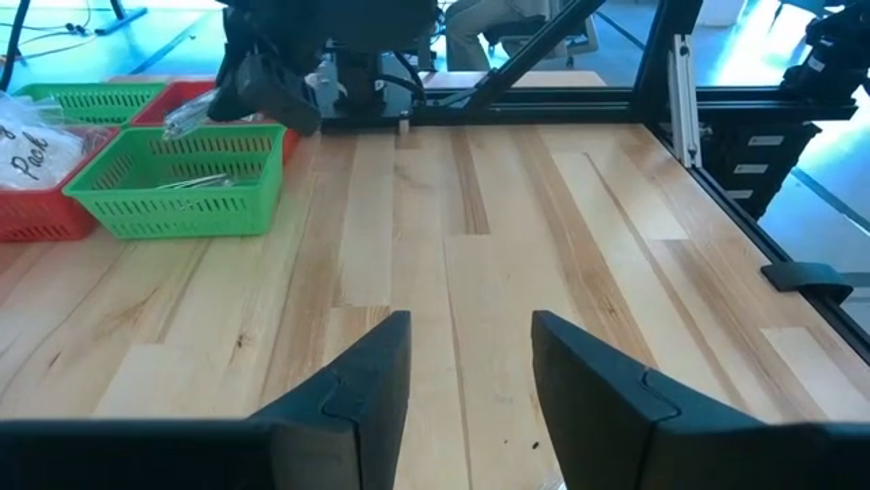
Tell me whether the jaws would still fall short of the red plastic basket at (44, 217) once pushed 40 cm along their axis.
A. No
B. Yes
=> A
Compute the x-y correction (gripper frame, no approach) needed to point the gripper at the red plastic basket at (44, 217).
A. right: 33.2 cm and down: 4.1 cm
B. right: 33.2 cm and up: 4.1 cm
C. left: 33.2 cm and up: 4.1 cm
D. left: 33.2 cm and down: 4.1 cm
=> D
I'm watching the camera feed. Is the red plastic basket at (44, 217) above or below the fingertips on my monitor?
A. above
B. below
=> A
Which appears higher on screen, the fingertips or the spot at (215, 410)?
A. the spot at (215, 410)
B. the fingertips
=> B
